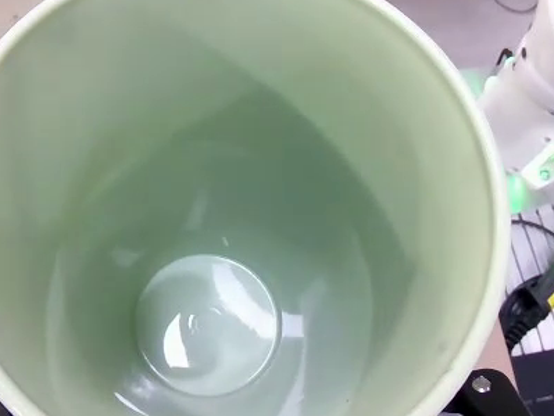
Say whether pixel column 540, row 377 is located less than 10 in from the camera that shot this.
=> Nope.
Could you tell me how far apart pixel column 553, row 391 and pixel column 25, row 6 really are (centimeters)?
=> 218.7
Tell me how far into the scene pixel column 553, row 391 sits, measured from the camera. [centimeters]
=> 53.3
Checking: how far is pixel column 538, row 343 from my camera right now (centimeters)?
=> 56.6
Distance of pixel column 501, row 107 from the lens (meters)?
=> 0.606
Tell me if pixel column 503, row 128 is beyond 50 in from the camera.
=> Nope.
